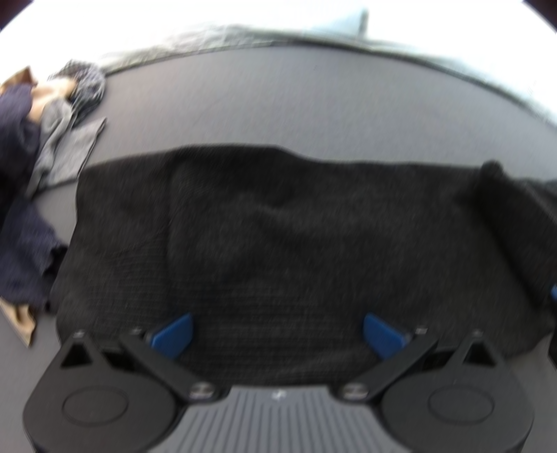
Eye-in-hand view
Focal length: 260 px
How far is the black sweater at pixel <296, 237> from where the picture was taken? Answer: Approximately 0.157 metres
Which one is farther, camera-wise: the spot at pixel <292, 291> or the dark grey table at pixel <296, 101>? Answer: The dark grey table at pixel <296, 101>
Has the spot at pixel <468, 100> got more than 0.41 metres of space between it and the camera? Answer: No
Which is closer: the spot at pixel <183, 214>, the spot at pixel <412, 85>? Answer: The spot at pixel <183, 214>
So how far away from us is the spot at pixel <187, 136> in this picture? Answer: Approximately 0.221 metres
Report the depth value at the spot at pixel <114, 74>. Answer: Approximately 0.317 metres
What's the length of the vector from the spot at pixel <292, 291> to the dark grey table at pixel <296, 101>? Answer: Approximately 0.192 metres
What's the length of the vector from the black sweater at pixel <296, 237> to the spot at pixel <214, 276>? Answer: Approximately 0.053 metres
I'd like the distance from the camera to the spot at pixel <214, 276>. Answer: Approximately 0.147 metres
